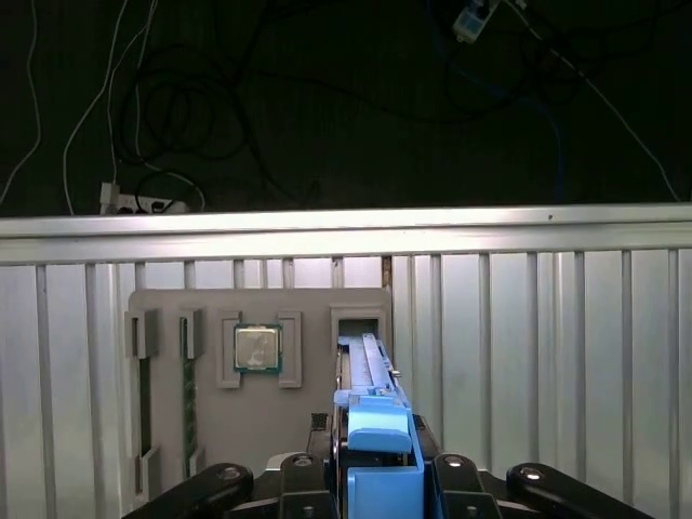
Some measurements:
I'm wondering how far the ribbed alu table at pixel <519, 358> is from pixel <340, 130>. Tell me briefly.
I'd say 94.6 cm.
how far is it pixel <245, 93> to the CPU chip at pixel <257, 348>
Tell me briefly.
101.0 cm
Tell me the distance from the viewpoint to the blue carrier at pixel <377, 443>. Tell me briefly.
About 12.0 cm.
What's the length of the vector from the grey holder tray at pixel <204, 314> to the disk at pixel <369, 374>? Tell me briefly.
Somewhere around 19.3 cm.
Find the depth of the disk at pixel <369, 374>. Tell me briefly.
17.9 cm.
Depth estimate for the CPU chip at pixel <257, 348>, please. Tell me briefly.
32.4 cm.
Of pixel <162, 444> and pixel <65, 82>, which one is farther from the camera? Tell me briefly.
Pixel <65, 82> sits farther back.
